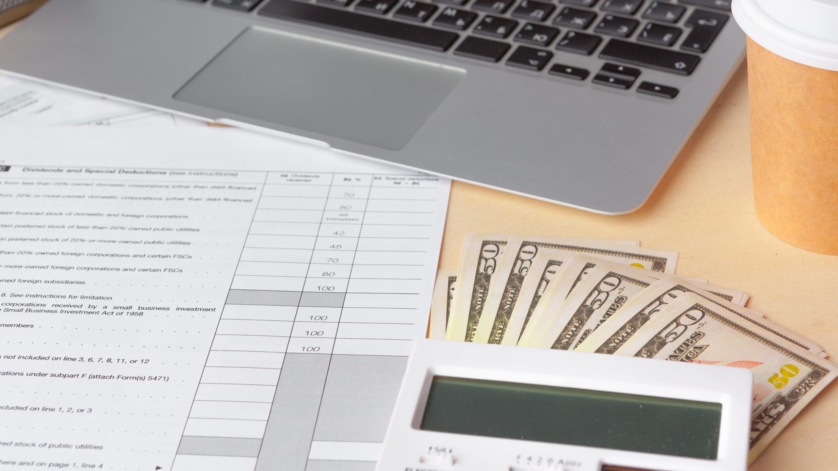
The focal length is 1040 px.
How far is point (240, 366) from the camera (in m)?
0.33
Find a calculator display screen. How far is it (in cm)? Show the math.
Position in the image: (574, 416)
Edges: (426, 404), (717, 431)
Size in pixels = sqrt((717 - 426)**2 + (431 - 404)**2) = 292 px
Physical size ~ 8.1 cm
Depth = focal length * physical size / size in pixels = 1040 * 8.1 / 292 = 28.8 cm
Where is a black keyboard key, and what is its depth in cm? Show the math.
Position in the image: (650, 57)
Edges: (602, 48), (697, 64)
Size in pixels = sqrt((697 - 602)**2 + (64 - 48)**2) = 96 px
Physical size ~ 3.7 cm
Depth = focal length * physical size / size in pixels = 1040 * 3.7 / 96 = 40.1 cm
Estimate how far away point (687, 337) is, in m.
0.32
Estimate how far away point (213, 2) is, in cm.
46.4
